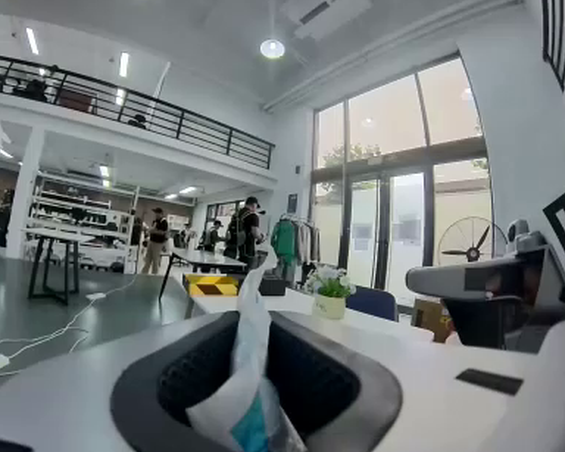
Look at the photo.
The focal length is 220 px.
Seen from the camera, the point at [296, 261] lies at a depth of 13.4 feet.
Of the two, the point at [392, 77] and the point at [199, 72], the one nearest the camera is the point at [392, 77].
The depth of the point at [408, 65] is 11.3 feet.
